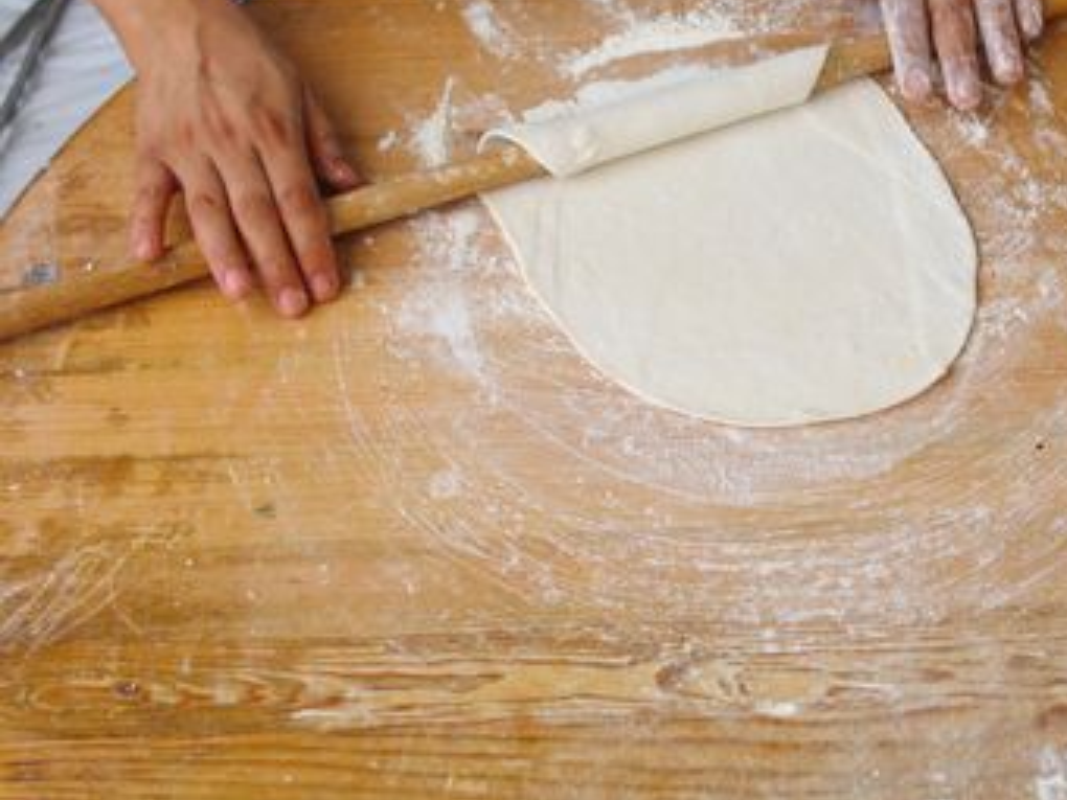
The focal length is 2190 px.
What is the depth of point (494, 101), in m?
1.356
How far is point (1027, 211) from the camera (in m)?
1.316
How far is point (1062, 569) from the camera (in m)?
1.179
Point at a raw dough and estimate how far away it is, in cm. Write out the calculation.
Pixel: (751, 249)
Opposite edges: (487, 199), (971, 287)
Size in pixels = √((971 - 487)² + (287 - 199)²) = 492 px
True size ≈ 29.0 cm
Depth = focal length · true size / size in pixels = 2190 · 29.0 / 492 = 129.1 cm
